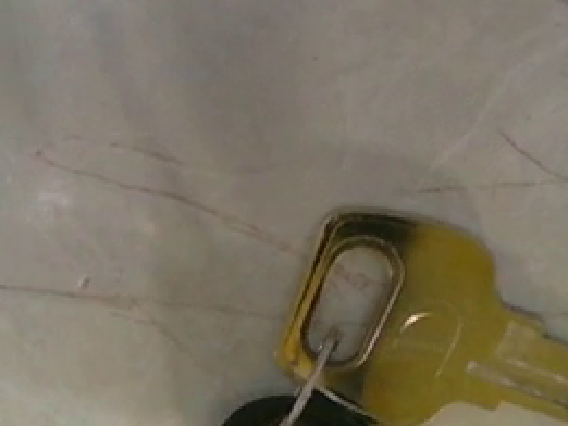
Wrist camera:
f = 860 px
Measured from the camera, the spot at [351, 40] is 0.085 m away.
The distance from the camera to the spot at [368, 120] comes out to 0.088 m.
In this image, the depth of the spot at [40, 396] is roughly 0.109 m.
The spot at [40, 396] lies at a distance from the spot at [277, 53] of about 0.054 m.
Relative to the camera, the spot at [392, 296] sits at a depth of 0.095 m.
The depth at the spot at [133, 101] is 0.091 m.
